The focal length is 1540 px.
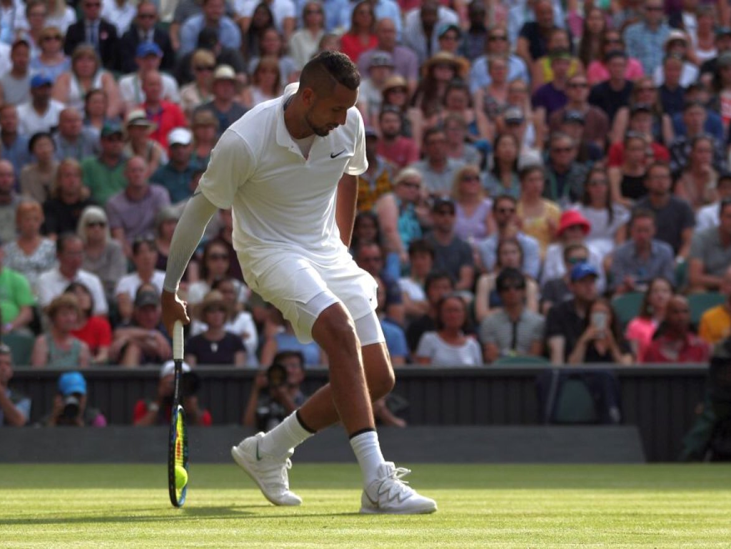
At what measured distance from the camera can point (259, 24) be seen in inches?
672

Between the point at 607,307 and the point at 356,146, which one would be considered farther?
the point at 607,307

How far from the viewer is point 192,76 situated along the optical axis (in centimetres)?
1680

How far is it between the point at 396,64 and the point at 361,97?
105 cm

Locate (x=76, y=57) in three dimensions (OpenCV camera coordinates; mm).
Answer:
(-3020, -2262, 16101)

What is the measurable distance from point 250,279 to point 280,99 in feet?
2.51

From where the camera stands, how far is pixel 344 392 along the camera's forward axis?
234 inches

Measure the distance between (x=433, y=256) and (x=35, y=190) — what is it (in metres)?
3.81

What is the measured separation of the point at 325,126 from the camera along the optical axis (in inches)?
237

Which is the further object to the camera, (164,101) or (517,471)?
(164,101)

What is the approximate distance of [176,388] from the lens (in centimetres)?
619

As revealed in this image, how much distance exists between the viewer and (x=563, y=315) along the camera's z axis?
490 inches

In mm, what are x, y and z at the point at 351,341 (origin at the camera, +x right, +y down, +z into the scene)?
(-56, 259, 5957)

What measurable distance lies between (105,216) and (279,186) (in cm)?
776

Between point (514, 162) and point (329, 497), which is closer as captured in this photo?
point (329, 497)

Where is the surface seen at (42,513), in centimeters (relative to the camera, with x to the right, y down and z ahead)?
(-128, 95, 610)

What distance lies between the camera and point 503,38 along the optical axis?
16622 mm

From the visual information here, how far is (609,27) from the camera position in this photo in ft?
59.4

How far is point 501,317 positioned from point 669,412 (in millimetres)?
1559

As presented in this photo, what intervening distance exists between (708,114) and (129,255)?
20.6 ft

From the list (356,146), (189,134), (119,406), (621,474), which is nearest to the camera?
(356,146)

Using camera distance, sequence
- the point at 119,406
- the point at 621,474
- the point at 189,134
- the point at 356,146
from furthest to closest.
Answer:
the point at 189,134
the point at 119,406
the point at 621,474
the point at 356,146

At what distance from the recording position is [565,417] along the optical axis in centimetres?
1199
